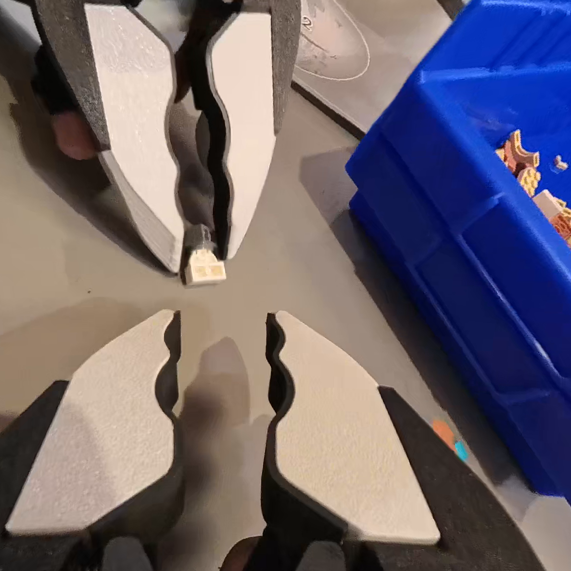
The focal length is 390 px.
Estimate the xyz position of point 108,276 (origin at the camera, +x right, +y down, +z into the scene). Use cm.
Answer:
(-7.8, -0.2, 16.1)

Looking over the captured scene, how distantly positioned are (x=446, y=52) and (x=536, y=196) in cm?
13.1

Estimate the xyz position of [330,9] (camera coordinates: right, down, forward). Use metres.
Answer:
(0.029, -0.209, 0.351)

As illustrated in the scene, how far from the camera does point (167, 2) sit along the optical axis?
0.499 ft

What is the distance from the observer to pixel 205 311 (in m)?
0.174

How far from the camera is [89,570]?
5.5cm

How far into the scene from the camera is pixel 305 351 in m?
0.107

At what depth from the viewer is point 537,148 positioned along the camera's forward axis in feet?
1.082

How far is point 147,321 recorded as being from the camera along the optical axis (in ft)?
0.365

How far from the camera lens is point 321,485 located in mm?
68

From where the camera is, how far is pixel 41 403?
0.075 meters

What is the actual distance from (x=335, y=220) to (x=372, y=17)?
0.245m

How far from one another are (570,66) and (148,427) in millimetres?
303

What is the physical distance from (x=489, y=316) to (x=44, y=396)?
0.578ft

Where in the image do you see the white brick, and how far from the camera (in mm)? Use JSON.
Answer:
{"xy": [203, 271], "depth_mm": 172}
